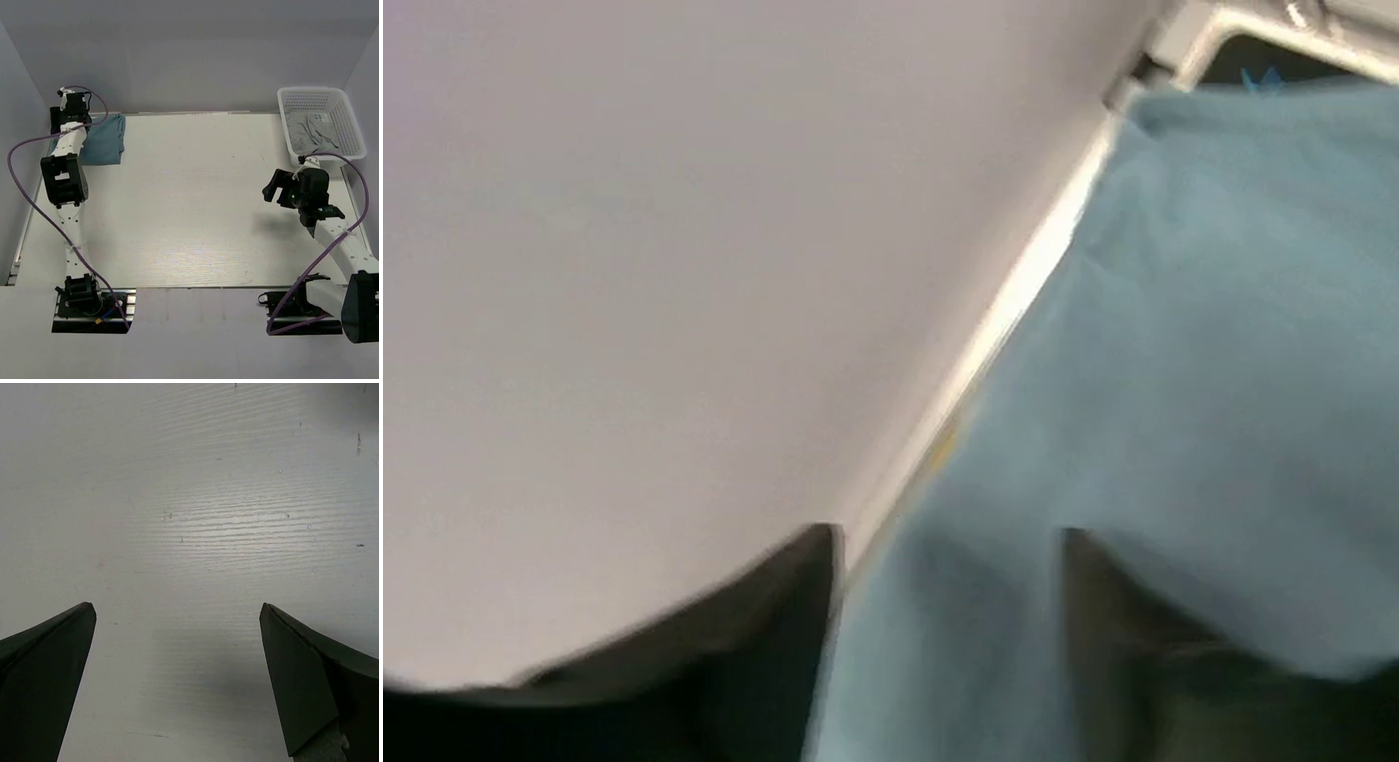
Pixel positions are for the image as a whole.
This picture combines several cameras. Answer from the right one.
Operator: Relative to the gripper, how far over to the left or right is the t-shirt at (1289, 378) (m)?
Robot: right: 0.080m
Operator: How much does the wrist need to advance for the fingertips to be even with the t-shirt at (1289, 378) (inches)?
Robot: approx. 1.8in
